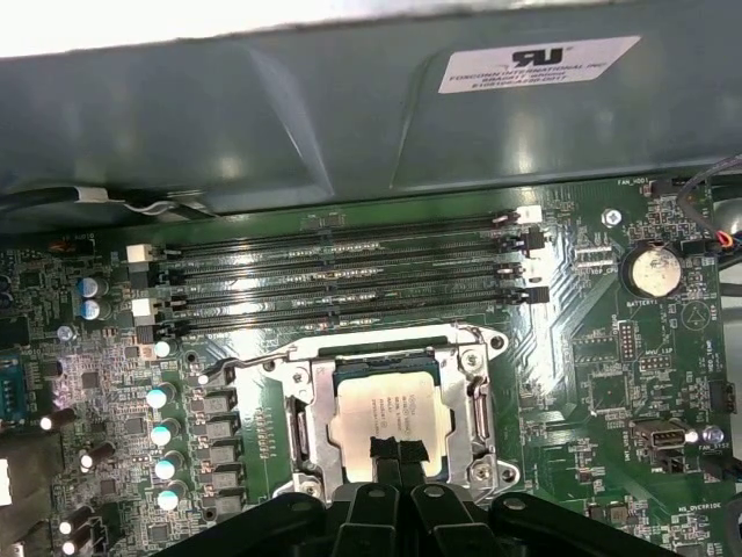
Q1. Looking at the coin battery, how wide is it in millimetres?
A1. around 24 mm

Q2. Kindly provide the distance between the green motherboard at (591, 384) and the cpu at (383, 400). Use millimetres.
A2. around 89 mm

